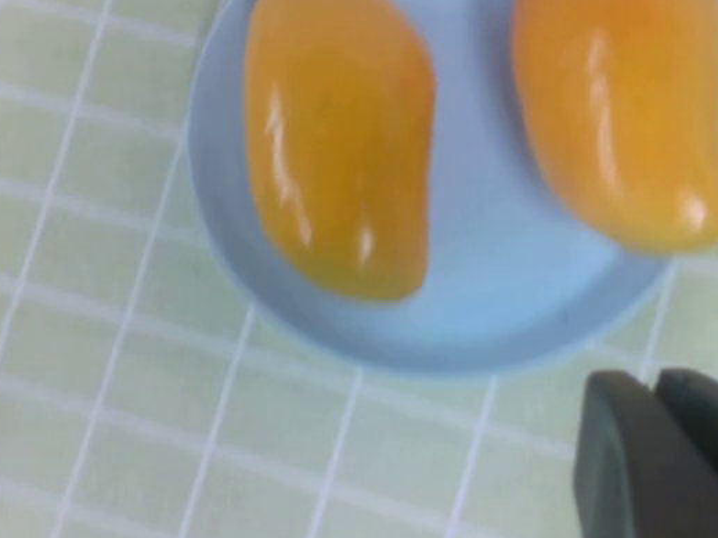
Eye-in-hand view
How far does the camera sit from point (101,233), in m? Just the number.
0.341

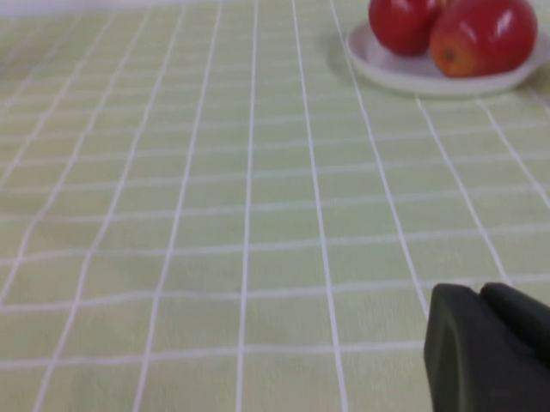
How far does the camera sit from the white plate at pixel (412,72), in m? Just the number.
0.480

